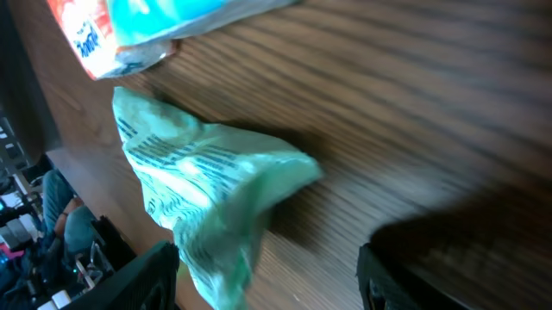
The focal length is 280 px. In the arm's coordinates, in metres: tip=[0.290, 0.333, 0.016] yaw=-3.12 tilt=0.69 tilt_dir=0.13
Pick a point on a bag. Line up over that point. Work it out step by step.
Bag: at (217, 170)
Where the gripper would land: (312, 219)
Gap right in the image ≈ -0.018 m
Gap up in the image ≈ 0.029 m
Image right, in the arm's axes = (cos(yaw), sin(yaw)) = (cos(-3.12), sin(-3.12)) = (-1.000, -0.022)
Image up, in the arm's axes = (-sin(yaw), cos(yaw)) = (0.022, -1.000)
Move = gap right · image right + gap up · image up = -0.018 · (-1.000, -0.022) + 0.029 · (0.022, -1.000) = (0.019, -0.029) m
Goal = tip + move = (0.290, 0.333) + (0.019, -0.029) = (0.309, 0.304) m
Length of the move = √(0.019² + (-0.029)²) = 0.035 m
Lined up to begin with (within 0.02 m)? 0.035 ≥ 0.02, so no
